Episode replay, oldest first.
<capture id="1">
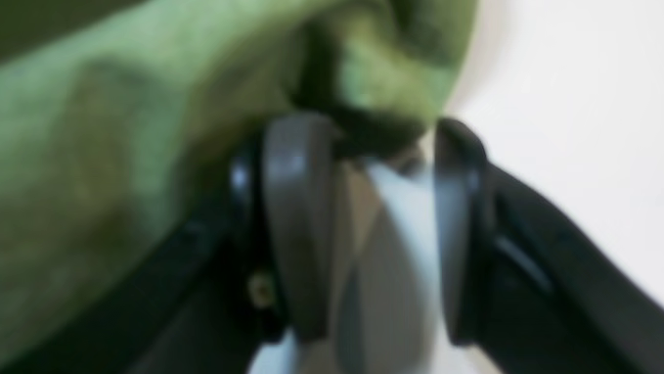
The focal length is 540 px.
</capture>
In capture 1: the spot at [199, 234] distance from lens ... 85 mm.
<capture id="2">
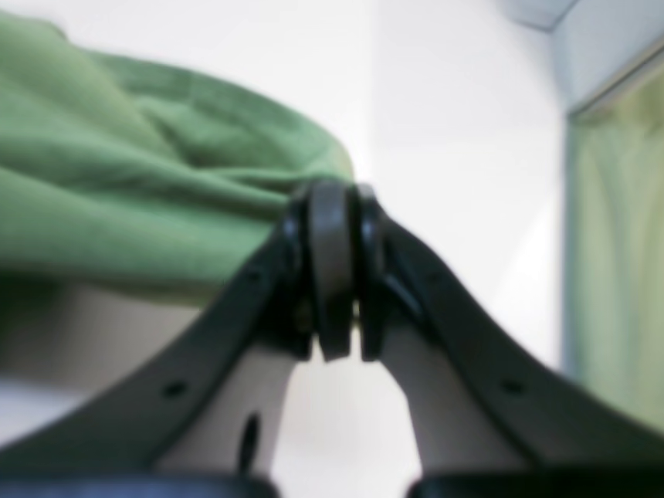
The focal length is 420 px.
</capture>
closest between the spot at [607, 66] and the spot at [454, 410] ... The spot at [454, 410].
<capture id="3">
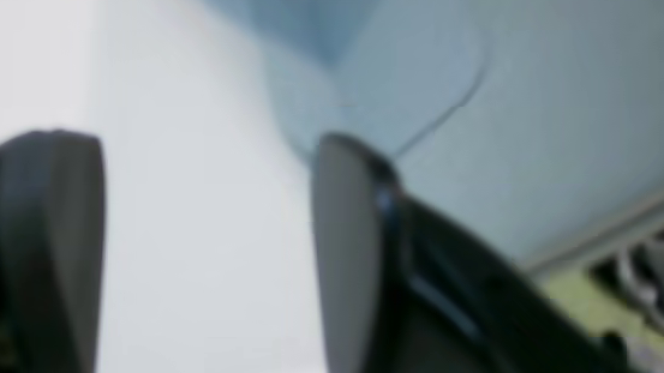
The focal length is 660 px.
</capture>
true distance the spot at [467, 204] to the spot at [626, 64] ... 91 mm.
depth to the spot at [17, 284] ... 77 mm.
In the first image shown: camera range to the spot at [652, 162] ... 113 mm.
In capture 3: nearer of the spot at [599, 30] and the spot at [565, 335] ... The spot at [565, 335].
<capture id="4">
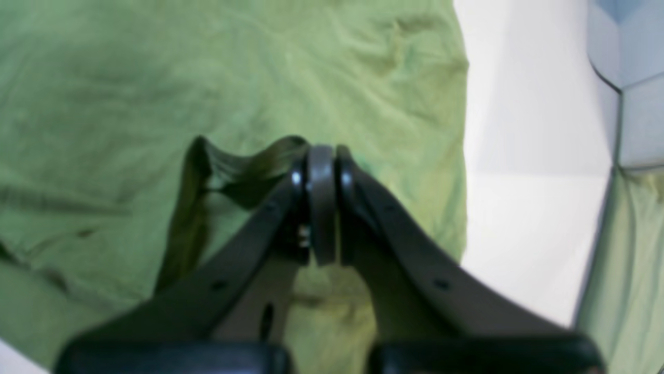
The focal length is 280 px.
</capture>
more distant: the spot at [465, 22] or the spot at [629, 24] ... The spot at [629, 24].
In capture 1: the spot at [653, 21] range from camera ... 119 mm.
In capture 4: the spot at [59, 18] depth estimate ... 167 mm.
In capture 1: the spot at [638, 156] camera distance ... 113 mm.
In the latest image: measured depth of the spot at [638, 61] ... 330 mm.
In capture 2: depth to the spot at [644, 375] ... 283 mm.
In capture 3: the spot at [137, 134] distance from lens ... 286 mm.
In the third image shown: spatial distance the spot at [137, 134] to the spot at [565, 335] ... 242 mm.
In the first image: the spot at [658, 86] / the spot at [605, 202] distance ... 30 mm.
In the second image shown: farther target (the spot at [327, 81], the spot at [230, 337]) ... The spot at [327, 81].
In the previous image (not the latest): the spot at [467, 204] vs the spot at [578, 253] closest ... The spot at [578, 253].
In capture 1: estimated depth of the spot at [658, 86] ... 115 mm.
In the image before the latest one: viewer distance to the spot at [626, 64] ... 319 mm.
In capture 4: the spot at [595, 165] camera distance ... 306 mm.
